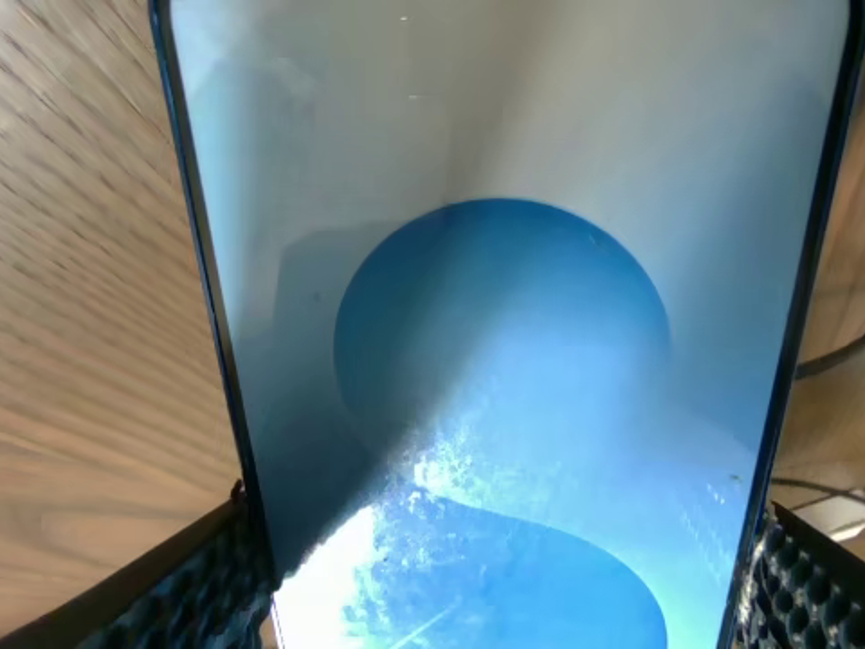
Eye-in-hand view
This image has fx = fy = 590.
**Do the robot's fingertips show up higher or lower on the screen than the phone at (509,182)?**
In the image, the robot's fingertips appear lower than the phone at (509,182).

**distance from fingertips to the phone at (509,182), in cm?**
Looks like 5.8 centimeters.

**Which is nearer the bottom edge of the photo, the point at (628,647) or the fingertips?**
The point at (628,647) is nearer the bottom of the photo than the fingertips.

